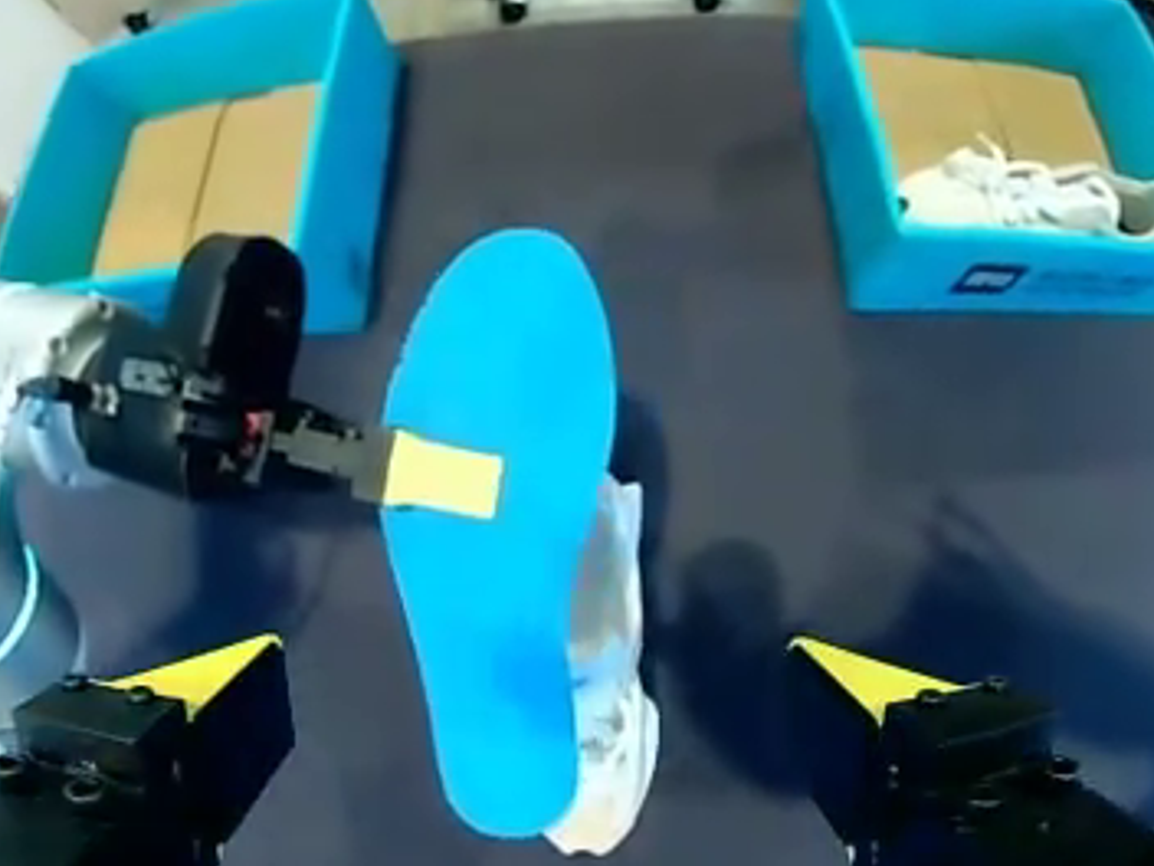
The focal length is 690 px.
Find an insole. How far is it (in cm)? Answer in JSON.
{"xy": [509, 355], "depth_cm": 26.3}
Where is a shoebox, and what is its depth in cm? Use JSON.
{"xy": [873, 1], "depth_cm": 51.7}
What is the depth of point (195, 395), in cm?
22.5
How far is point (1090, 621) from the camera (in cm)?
42.8
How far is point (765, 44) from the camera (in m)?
0.605
